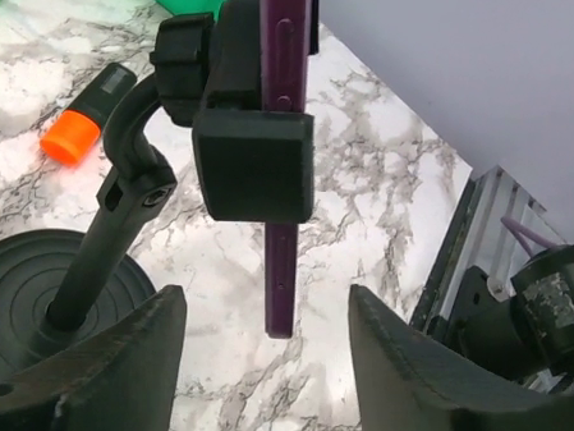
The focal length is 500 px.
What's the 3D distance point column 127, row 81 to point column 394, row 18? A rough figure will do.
38 centimeters.
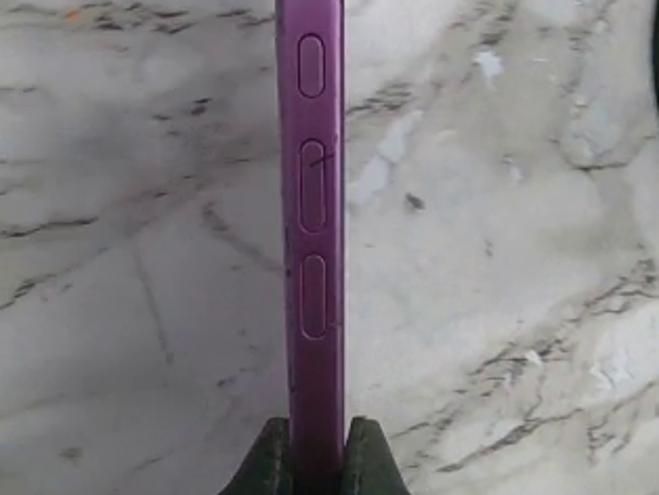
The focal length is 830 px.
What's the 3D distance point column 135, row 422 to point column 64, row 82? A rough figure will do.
7 centimeters.
